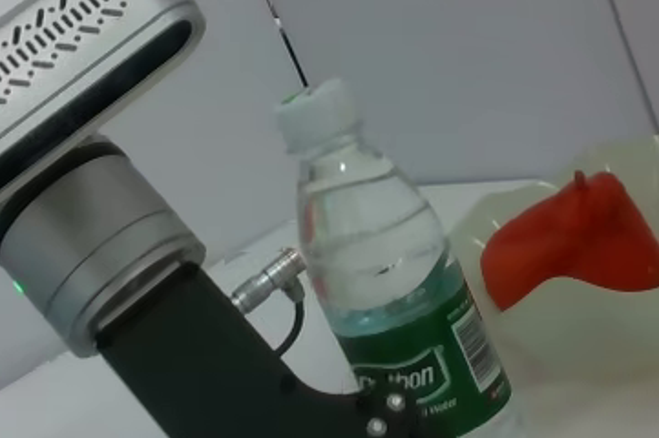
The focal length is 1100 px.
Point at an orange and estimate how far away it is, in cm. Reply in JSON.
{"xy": [583, 252], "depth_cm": 54.2}
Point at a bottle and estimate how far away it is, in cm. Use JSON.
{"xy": [400, 316], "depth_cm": 44.1}
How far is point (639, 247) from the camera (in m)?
0.549
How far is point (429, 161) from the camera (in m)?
0.976
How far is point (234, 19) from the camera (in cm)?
105.8
